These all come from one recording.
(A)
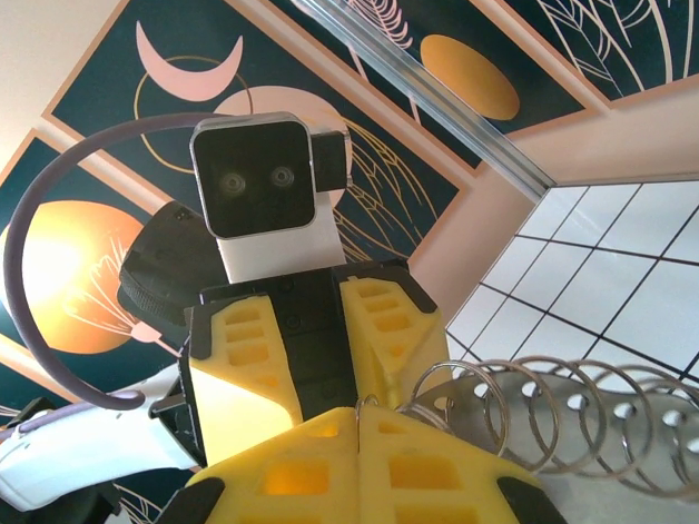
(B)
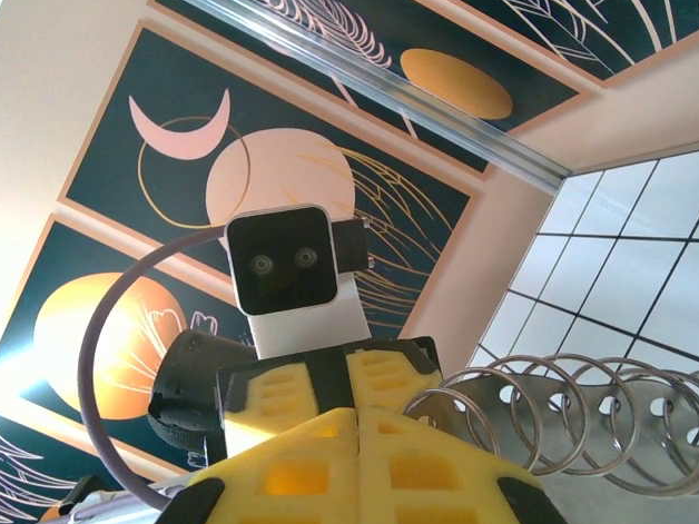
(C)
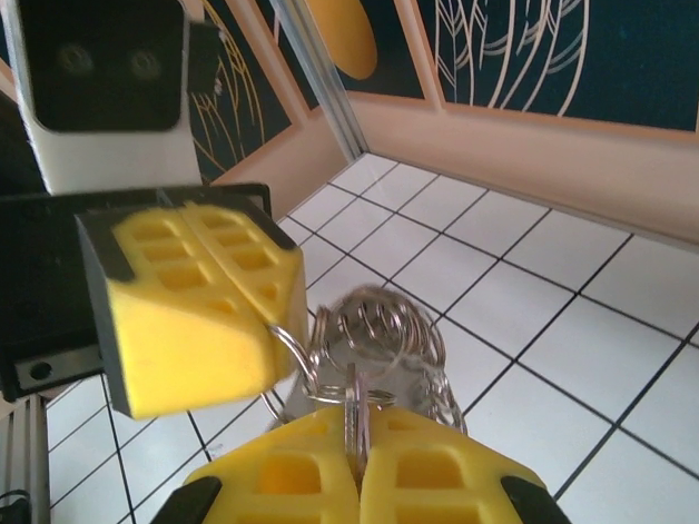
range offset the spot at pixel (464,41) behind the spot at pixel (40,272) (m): 0.388
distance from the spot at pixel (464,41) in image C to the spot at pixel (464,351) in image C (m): 0.359
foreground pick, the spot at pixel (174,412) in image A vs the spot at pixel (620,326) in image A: spot at pixel (174,412) in image A
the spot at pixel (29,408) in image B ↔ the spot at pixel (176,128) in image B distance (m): 0.544
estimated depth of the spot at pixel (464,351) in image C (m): 0.457
